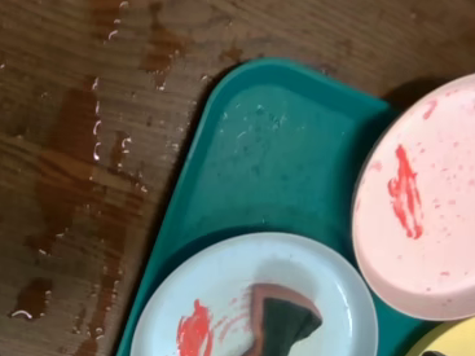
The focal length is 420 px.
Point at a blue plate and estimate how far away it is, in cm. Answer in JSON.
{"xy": [312, 285], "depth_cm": 32.1}
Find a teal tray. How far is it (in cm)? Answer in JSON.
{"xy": [272, 155], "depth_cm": 29.7}
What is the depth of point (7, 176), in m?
0.27
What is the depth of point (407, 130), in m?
0.29
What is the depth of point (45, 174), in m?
0.27
